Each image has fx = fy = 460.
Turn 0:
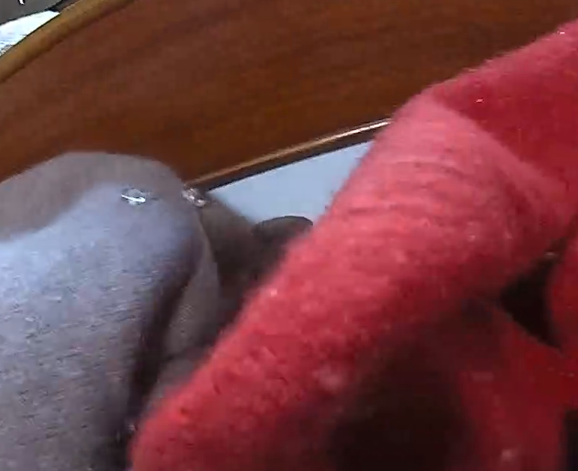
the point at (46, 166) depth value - 20 cm
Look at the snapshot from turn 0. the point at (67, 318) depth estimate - 10 cm
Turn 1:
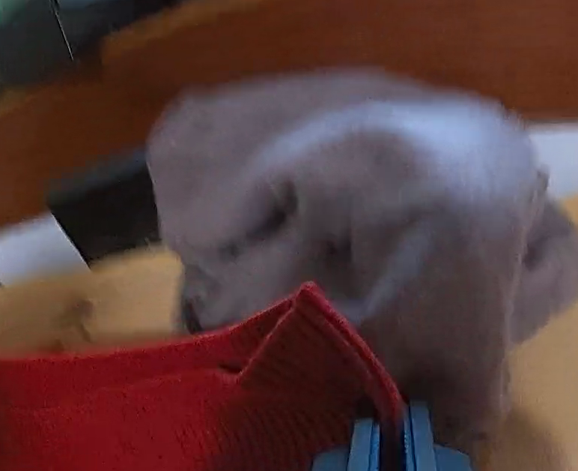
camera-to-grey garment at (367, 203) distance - 15 cm
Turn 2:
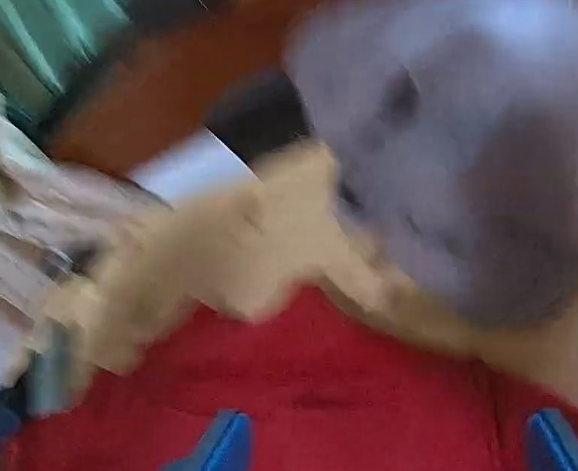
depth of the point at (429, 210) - 19 cm
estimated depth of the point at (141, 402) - 29 cm
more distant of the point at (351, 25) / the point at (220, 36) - The point at (220, 36)
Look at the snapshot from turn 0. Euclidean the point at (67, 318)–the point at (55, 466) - 4 cm
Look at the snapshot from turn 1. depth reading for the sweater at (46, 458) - 18 cm
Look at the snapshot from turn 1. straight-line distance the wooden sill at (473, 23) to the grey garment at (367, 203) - 15 cm
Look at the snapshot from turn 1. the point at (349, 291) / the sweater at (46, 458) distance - 17 cm
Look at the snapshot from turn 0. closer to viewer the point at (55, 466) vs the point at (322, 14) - The point at (55, 466)
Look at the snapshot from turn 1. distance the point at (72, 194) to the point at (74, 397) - 18 cm
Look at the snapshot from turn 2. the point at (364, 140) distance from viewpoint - 30 cm
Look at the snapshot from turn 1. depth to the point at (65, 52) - 26 cm
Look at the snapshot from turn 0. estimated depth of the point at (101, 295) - 11 cm
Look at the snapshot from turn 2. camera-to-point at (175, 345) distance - 30 cm
